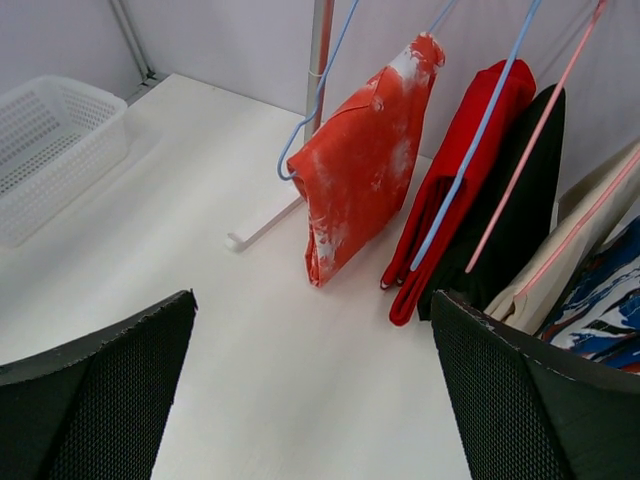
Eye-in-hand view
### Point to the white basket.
(50,140)

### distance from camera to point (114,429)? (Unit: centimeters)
About 9.2 centimeters from the camera.

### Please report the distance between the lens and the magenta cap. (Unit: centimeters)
I'd need a view that shows the magenta cap, and this one doesn't.

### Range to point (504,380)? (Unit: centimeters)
Close to 9.2 centimeters.

